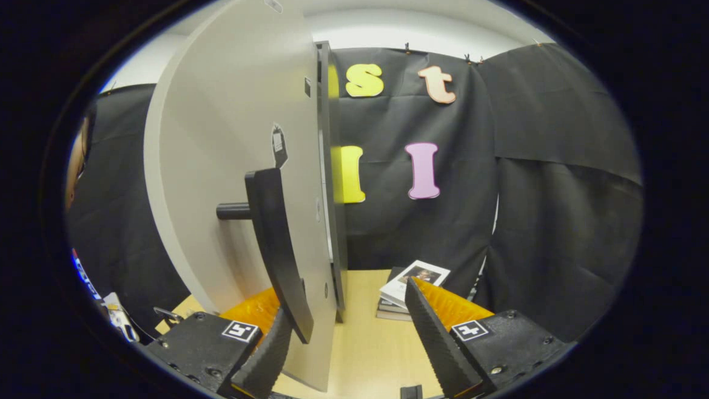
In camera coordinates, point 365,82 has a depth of 73.9 cm.
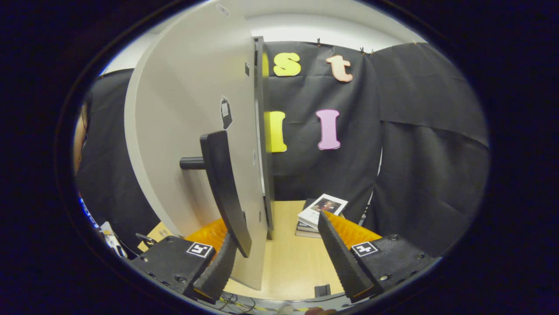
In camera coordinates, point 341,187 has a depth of 86.9 cm.
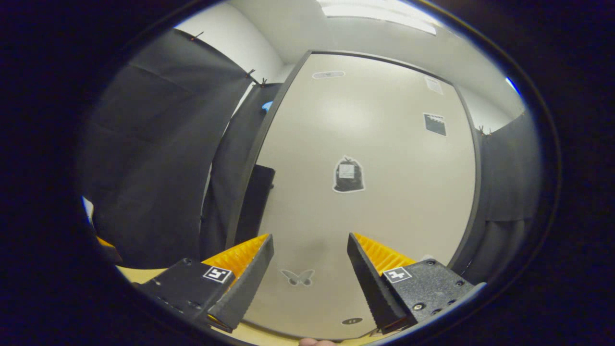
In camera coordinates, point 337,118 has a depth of 22.0 cm.
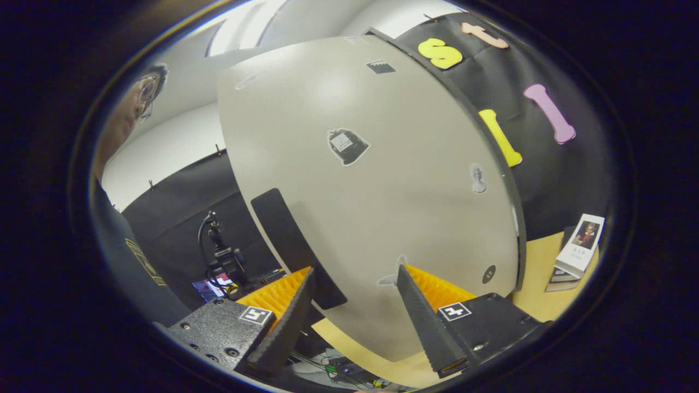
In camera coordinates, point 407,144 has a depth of 16.8 cm.
